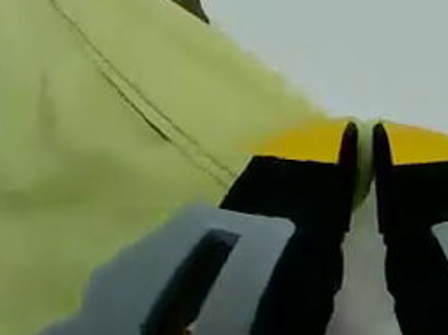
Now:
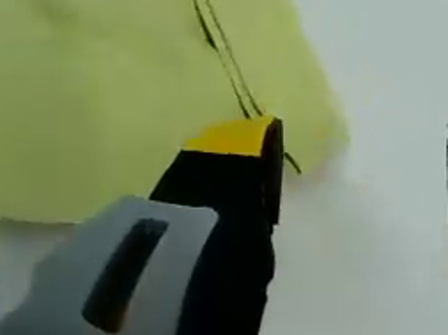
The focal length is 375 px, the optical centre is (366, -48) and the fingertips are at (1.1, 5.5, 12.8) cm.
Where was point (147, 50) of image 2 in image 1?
[112, 189]
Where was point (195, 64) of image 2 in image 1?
[154, 169]
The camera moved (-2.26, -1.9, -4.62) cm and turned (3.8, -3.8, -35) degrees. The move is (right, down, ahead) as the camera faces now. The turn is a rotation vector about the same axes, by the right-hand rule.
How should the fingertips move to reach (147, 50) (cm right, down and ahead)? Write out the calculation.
Same point in image 1: (112, 189)
Lens distortion: too large to triangulate
Estimated depth ≈ 13.9 cm
Right of the camera ≈ -9.5 cm
Down from the camera ≈ 4.3 cm
Offset = (right, down, depth) - fingertips = (-9.5, 4.3, 13.9) - (1.1, 5.5, 12.8) = (-10.6, -1.2, 1.1) cm
Between the fingers? no
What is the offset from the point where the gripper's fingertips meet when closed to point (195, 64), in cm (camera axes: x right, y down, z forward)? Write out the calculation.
Same point in image 1: (154, 169)
Lens distortion: too large to triangulate
Estimated depth ≈ 15.0 cm
Right of the camera ≈ -7.6 cm
Down from the camera ≈ 5.0 cm
Offset = (right, down, depth) - fingertips = (-7.6, 5.0, 15.0) - (1.1, 5.5, 12.8) = (-8.7, -0.5, 2.2) cm
Between the fingers? no
